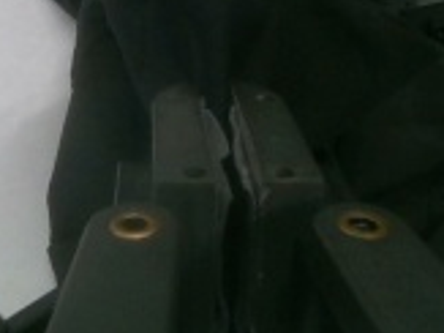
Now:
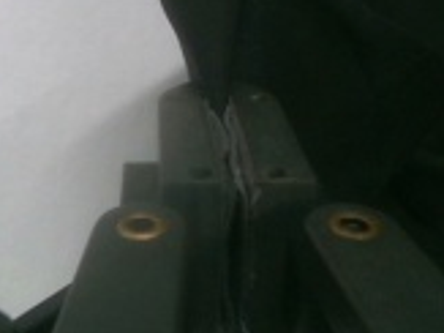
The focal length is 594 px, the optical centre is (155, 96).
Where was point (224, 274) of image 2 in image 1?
on the gripper
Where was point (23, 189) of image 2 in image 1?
out of view
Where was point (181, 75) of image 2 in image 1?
hidden
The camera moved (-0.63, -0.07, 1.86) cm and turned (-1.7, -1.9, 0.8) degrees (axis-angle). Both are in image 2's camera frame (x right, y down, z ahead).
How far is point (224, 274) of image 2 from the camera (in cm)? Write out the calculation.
Same point in image 1: it moves with the camera, so can't triangulate
Depth by eye: about 8.4 cm
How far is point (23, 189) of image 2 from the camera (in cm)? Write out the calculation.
Same point in image 1: out of view, so can't triangulate
Depth by eye: about 15.6 cm
